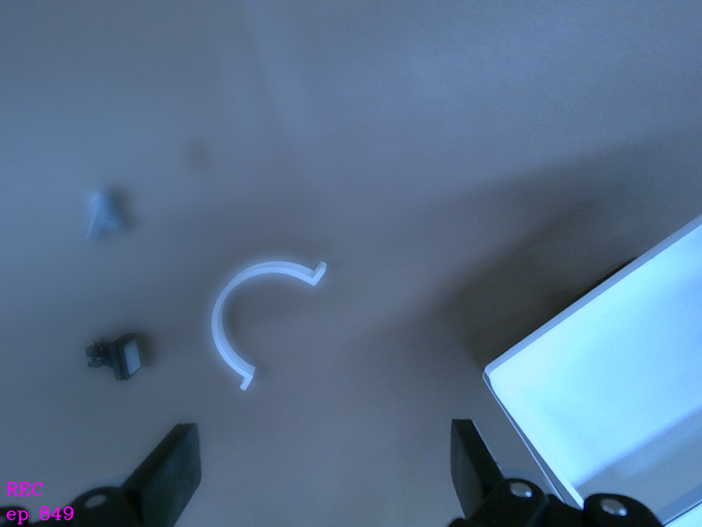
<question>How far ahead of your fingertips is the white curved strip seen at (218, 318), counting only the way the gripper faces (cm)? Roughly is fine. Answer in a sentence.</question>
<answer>Only counting the approach direction, the white curved strip seen at (218, 318) is forward of the fingertip plane by 36 centimetres.</answer>
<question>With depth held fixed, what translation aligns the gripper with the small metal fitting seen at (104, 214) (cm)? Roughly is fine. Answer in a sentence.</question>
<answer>Aiming the tool tip at the small metal fitting seen at (104, 214) without moving forward requires 28 centimetres left and 10 centimetres up.</answer>
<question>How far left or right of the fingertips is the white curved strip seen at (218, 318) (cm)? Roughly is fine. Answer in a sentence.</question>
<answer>Measured left/right from the fingertips, the white curved strip seen at (218, 318) sits 16 centimetres left.</answer>
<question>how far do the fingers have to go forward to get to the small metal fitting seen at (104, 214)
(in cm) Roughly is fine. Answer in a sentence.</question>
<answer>The axial distance from the jaws to the small metal fitting seen at (104, 214) is 33 centimetres.</answer>
